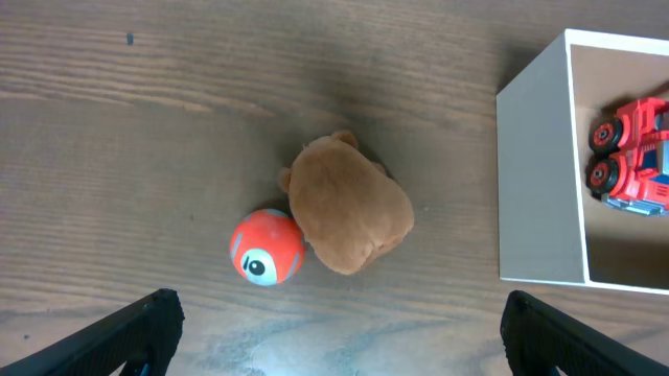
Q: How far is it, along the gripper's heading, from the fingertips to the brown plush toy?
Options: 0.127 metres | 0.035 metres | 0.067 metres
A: 0.127 metres
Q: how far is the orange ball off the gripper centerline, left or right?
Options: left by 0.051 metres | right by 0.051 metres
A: left by 0.051 metres
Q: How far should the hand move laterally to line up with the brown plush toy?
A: right by 0.010 metres
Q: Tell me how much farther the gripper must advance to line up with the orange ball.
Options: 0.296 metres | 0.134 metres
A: 0.134 metres
